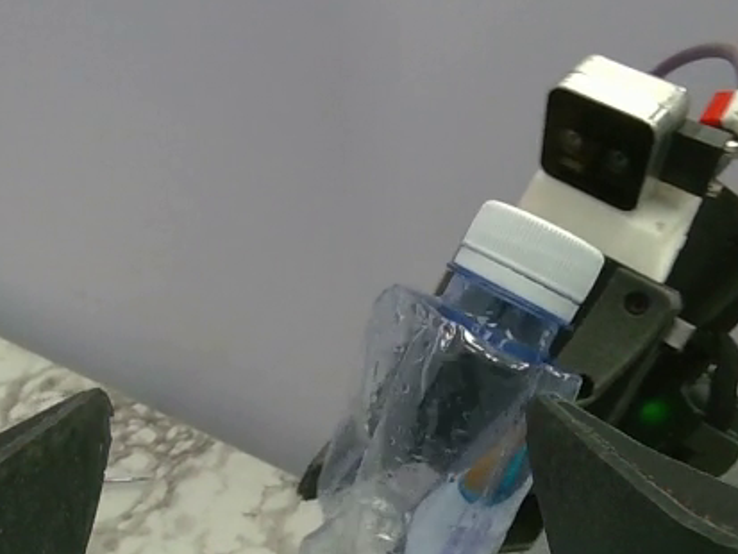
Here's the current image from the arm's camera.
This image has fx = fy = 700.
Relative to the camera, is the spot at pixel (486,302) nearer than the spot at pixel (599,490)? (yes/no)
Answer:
no
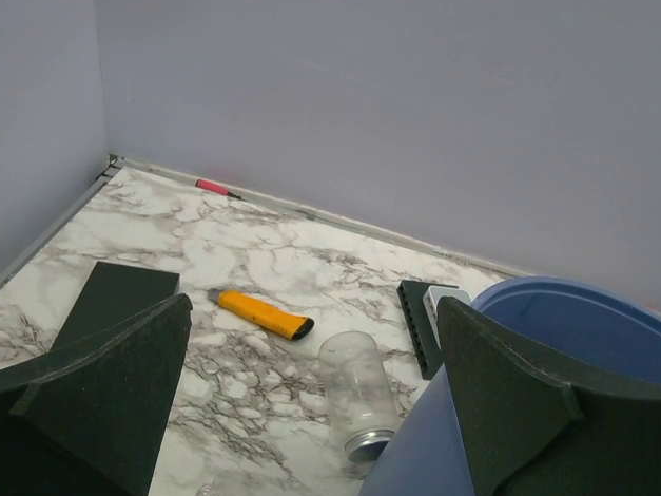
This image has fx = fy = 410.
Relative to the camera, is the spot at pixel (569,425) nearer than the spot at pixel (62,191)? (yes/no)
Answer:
yes
